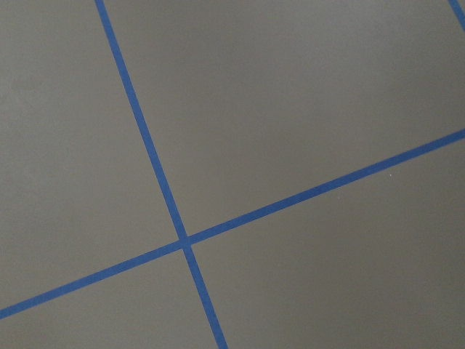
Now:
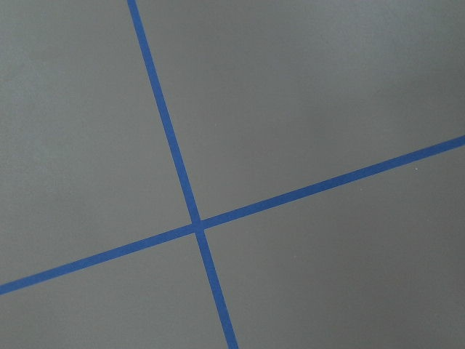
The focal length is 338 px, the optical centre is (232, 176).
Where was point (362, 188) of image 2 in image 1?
[339, 196]
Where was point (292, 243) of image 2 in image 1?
[275, 253]
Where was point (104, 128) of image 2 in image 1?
[89, 152]
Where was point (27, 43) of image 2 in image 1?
[9, 72]
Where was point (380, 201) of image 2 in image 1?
[357, 208]
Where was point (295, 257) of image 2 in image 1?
[279, 266]
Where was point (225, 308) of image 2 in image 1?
[216, 319]
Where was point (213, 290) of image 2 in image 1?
[204, 302]
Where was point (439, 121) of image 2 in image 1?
[411, 127]
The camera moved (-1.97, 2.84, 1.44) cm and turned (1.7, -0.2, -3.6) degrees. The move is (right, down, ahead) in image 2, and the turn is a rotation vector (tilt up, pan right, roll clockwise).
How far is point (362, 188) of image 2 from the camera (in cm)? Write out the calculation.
Match in image 1: (339, 196)
Lens distortion: small
Without the rotation = (339, 196) rotated by (-1.7, 0.2, 3.6) degrees = (339, 213)
Parallax in y = 213 - 188 = 25 px
Pixels from centre = 213 - 176 = 37 px
Depth = (focal length × move down - pixels from centre × move ahead) / parallax = (338 × 2.84 - 37 × 1.44) / 25 = (959.92 - 53.28) / 25 = 906.64 / 25 = 36.3 cm
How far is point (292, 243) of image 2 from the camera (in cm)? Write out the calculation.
Match in image 1: (275, 253)
Lens distortion: small
Without the rotation = (275, 253) rotated by (-1.7, 0.2, 3.6) degrees = (271, 266)
Parallax in y = 266 - 243 = 23 px
Pixels from centre = 266 - 176 = 90 px
Depth = (focal length × move down - pixels from centre × move ahead) / parallax = (338 × 2.84 - 90 × 1.44) / 23 = (959.92 - 129.6) / 23 = 830.32 / 23 = 36.1 cm
